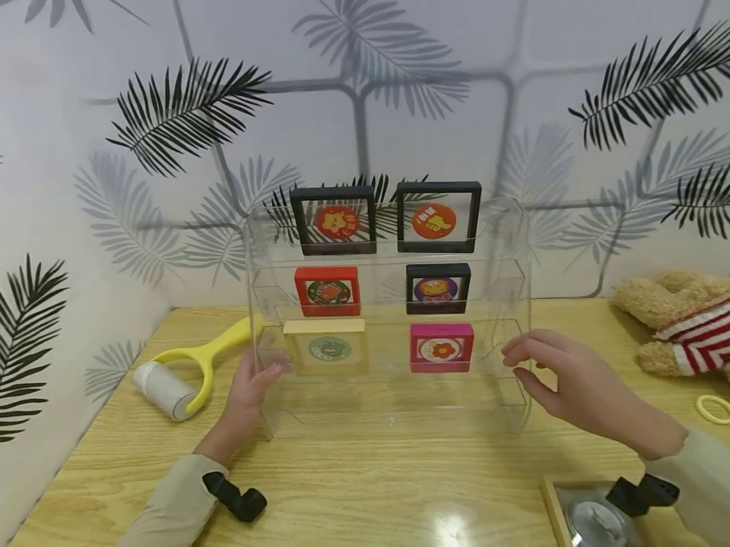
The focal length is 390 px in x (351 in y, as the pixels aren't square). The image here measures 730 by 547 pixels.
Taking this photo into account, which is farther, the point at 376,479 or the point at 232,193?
the point at 232,193

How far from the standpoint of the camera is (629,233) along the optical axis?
2.000 ft

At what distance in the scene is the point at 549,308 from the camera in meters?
0.664

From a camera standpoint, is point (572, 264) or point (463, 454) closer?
point (463, 454)

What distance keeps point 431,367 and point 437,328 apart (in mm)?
59

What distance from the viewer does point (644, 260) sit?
0.637 m

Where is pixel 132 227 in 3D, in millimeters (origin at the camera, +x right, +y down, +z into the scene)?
(-359, -79, 611)

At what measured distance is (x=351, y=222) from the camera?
450 millimetres

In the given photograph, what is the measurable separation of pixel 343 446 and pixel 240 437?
4.87 inches

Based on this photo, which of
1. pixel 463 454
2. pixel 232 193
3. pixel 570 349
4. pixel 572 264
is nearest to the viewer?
pixel 570 349

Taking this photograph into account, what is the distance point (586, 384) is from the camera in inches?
13.06

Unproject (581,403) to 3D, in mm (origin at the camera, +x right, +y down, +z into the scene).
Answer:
(186, 124, 334)

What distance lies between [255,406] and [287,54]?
17.72 inches

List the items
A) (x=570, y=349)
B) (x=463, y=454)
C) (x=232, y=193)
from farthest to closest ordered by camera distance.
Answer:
(x=232, y=193) → (x=463, y=454) → (x=570, y=349)

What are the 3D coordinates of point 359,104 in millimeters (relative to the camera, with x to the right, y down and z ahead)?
(-7, -237, 500)

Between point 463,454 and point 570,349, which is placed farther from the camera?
point 463,454

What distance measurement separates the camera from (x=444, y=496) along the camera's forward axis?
1.373 ft

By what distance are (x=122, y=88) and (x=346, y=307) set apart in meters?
0.410

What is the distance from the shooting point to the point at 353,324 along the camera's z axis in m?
0.424

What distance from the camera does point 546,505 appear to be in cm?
40.2

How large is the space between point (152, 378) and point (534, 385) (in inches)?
18.86

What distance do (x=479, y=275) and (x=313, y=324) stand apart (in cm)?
34.0

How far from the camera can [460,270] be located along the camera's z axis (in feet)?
1.436
